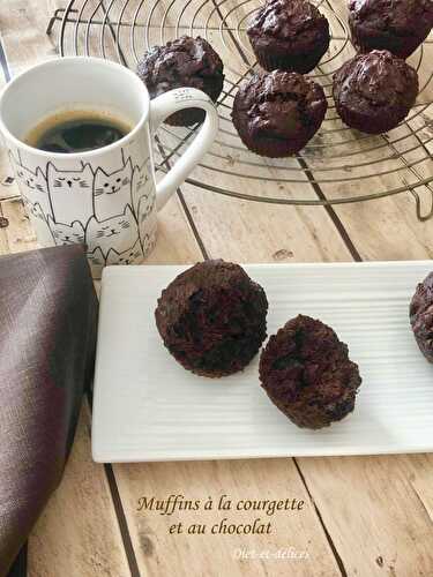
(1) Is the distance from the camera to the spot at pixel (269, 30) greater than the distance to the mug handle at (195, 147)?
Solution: Yes.
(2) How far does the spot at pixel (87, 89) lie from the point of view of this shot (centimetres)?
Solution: Depth: 58.4 centimetres.
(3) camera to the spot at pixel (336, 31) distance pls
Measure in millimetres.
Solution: 755 millimetres, roughly.
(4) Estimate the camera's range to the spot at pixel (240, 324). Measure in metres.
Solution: 0.540 metres or so.
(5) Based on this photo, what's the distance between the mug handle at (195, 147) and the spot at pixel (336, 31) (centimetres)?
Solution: My estimate is 20.8 centimetres.
